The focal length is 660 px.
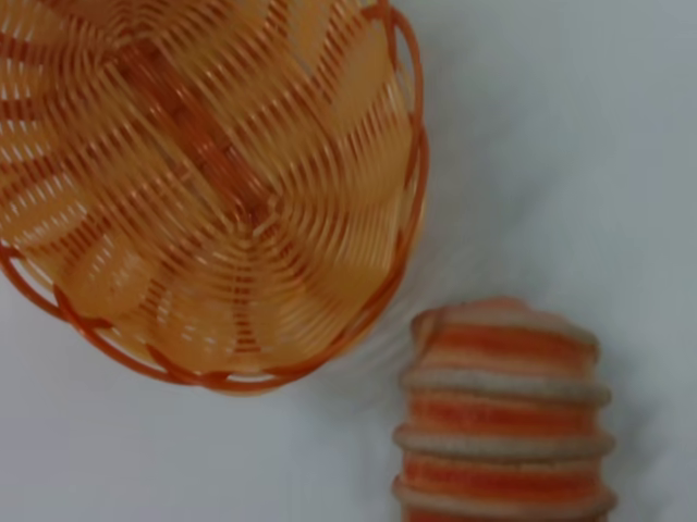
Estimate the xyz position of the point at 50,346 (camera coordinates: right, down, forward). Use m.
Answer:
(-0.101, 0.028, 0.220)

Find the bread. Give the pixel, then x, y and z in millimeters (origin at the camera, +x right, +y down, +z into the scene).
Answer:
(500, 434), at (38, 45, 173)

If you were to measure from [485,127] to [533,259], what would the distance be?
1.87 inches

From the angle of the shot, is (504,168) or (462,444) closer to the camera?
(462,444)

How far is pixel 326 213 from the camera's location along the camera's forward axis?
0.207m

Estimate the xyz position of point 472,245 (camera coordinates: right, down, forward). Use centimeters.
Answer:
(3.8, -0.6, 21.7)

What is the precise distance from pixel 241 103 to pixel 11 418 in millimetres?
127

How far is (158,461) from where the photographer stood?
0.694 ft

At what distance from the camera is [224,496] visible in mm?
208

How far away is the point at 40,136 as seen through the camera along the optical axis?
0.690 ft

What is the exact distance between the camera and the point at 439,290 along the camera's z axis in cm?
21.5

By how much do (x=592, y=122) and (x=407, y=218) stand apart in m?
0.086

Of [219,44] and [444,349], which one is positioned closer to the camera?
[444,349]

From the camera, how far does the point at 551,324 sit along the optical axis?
18.4 centimetres

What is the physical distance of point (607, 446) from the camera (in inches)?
7.11

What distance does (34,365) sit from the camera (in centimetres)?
22.0

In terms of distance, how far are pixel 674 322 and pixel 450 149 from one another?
90 millimetres
